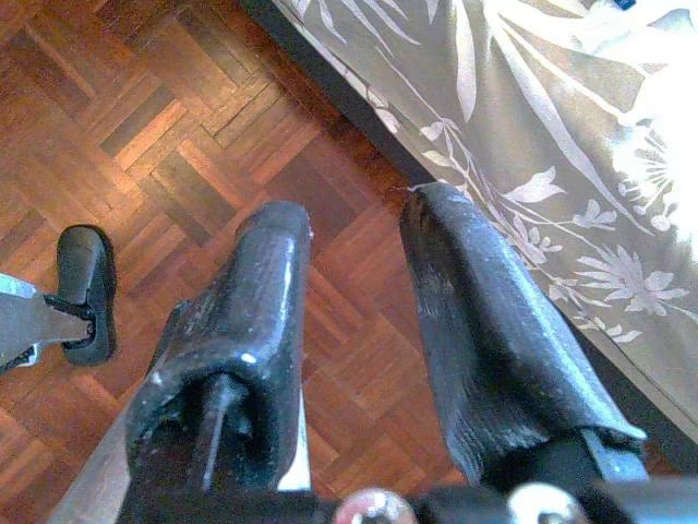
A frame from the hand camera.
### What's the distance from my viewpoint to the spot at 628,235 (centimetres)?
The spot at 628,235 sits about 30.9 centimetres away.

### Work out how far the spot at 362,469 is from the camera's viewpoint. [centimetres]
72.6 centimetres.

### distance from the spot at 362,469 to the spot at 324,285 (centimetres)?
Best guess: 32.2 centimetres.

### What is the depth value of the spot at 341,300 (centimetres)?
The spot at 341,300 sits about 68.3 centimetres away.

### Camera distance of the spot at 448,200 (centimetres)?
Around 8.0 centimetres.

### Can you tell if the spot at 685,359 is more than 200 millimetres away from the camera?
yes

